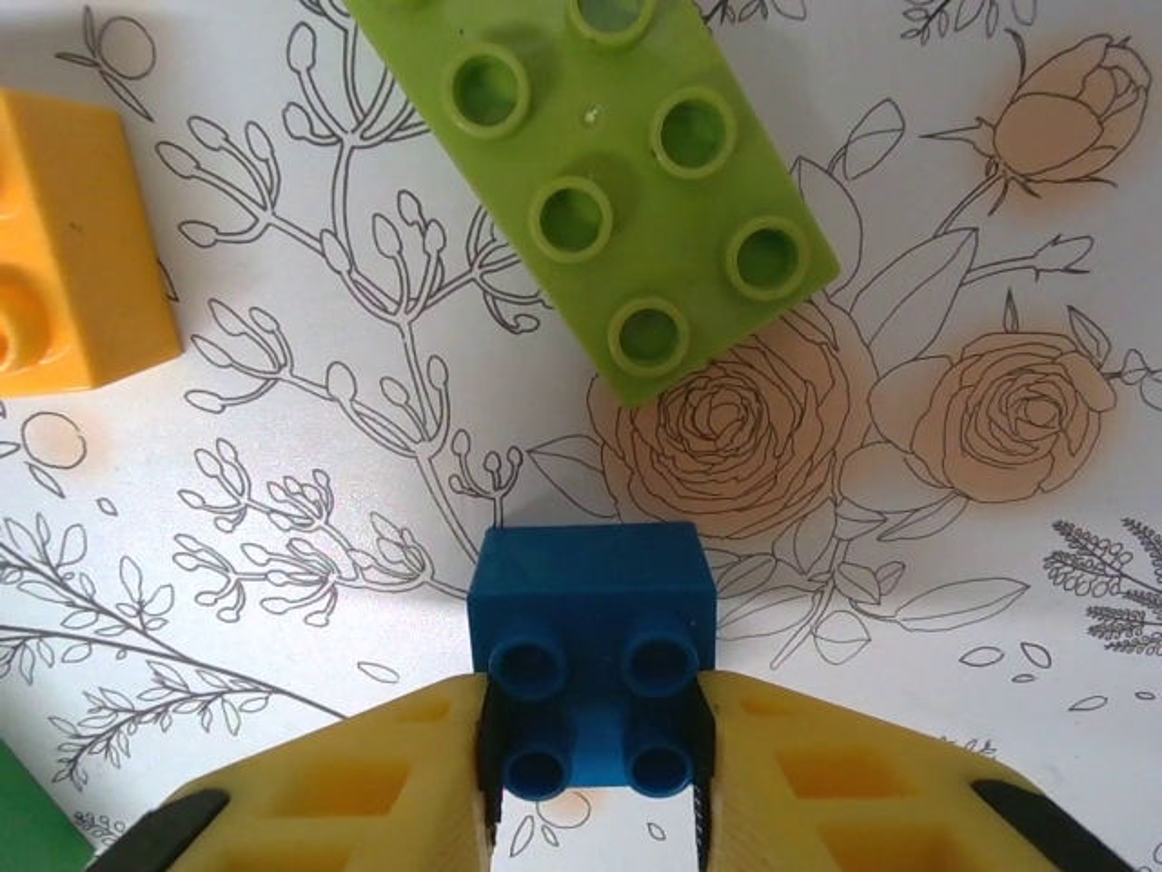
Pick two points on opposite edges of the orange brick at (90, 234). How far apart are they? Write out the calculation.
Physical span ≈ 3.4 cm
Edge pixels: (90, 106), (90, 389)
Apparent span = 389 − 106 = 283 px
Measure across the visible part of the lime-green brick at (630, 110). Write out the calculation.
Physical span ≈ 3.1 cm
Edge pixels: (488, 210), (719, 49)
Apparent span = √((719 − 488)² + (210 − 49)²) = 282 px
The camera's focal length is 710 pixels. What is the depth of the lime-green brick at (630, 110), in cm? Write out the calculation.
Depth = focal length × physical span / apparent span = 710 × 3.1 / 282 = 7.8 cm
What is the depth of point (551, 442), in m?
0.102
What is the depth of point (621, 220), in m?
0.080
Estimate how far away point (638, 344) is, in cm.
8.5
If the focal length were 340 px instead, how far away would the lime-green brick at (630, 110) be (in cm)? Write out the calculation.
Depth = focal length × physical span / apparent span = 340 × 3.1 / 282 = 3.7 cm
